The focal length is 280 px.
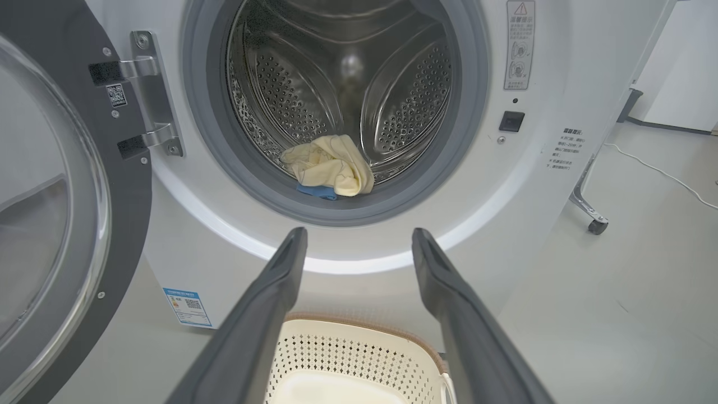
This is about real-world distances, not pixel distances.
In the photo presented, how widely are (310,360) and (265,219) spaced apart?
0.28 meters

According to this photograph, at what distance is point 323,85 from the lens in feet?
1.38

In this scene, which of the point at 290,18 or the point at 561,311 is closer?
the point at 290,18

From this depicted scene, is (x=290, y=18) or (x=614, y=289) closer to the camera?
(x=290, y=18)

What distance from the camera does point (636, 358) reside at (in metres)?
0.55

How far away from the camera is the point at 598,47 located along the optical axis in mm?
236

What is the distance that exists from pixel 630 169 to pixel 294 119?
1.98 meters

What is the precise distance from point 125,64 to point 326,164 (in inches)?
9.82

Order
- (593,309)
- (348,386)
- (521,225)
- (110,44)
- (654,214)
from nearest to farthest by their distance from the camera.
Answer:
(110,44), (521,225), (348,386), (593,309), (654,214)

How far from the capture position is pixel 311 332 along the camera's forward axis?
17.87 inches

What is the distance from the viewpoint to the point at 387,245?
0.40m

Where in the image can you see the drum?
[350, 90]

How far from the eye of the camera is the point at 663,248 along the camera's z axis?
0.89m

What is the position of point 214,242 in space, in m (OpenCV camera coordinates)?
(-0.209, 0.068, 0.397)

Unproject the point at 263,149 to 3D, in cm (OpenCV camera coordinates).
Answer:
(-14.0, -6.9, 40.5)

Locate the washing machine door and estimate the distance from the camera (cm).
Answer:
[126,224], 28.2 cm

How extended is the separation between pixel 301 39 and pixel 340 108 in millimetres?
112

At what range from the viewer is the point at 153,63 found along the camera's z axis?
0.28 meters

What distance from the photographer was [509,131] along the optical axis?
0.30m
